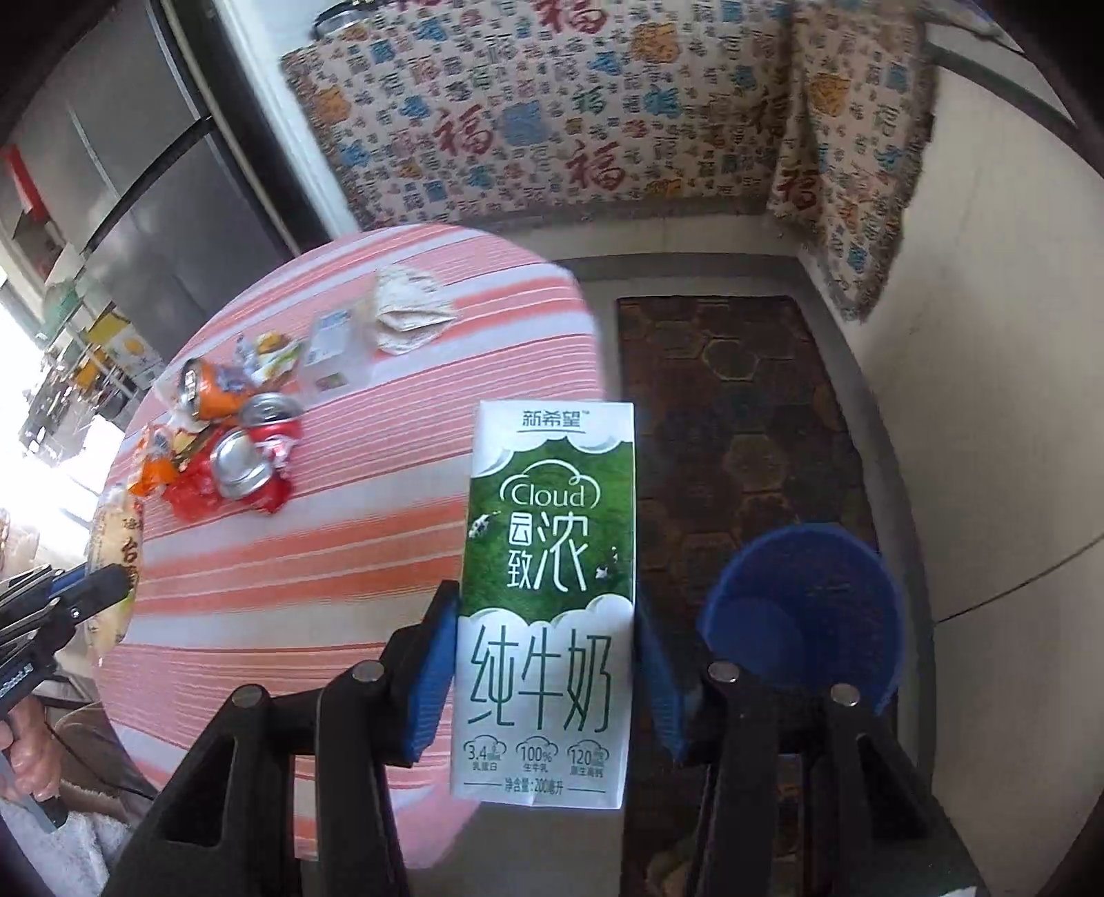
width of the green-and-white milk carton in scene = 4.6 centimeters.
which farther the green-and-white milk carton or the blue basket = The blue basket.
3D distance between the dark mat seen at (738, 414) and the blue basket seen at (804, 614) = 39.7 centimeters.
